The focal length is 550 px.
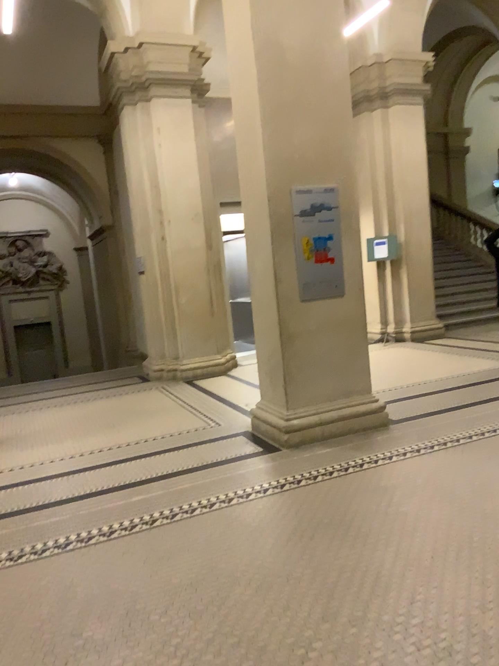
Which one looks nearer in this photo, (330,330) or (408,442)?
(408,442)

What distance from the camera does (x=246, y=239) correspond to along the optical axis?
4.71 metres

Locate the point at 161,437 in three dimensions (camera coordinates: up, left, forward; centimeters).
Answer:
(-99, 78, 491)

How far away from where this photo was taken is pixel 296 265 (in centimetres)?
446

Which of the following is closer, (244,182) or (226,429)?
(244,182)

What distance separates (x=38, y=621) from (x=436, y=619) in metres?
1.68

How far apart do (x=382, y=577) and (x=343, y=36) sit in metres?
4.01

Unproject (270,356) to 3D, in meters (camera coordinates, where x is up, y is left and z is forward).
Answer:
(-0.25, -0.18, 4.57)

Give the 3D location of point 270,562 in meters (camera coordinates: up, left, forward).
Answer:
(-1.17, -0.11, 2.73)

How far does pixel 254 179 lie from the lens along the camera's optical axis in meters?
4.45

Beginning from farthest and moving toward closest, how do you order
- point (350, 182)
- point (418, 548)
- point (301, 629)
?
1. point (350, 182)
2. point (418, 548)
3. point (301, 629)

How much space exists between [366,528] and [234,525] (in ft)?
2.45

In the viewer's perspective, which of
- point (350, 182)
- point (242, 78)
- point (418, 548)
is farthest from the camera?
point (350, 182)

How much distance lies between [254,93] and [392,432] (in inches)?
115

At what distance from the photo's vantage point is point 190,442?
4.74 m

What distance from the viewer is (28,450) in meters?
4.89

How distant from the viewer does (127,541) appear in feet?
10.2

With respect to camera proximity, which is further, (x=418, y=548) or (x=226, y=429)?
(x=226, y=429)

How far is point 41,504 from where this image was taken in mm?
3734

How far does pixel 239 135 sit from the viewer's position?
4.42 m

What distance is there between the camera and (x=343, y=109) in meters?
4.58

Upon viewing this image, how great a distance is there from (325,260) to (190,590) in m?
2.83

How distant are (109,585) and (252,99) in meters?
3.50
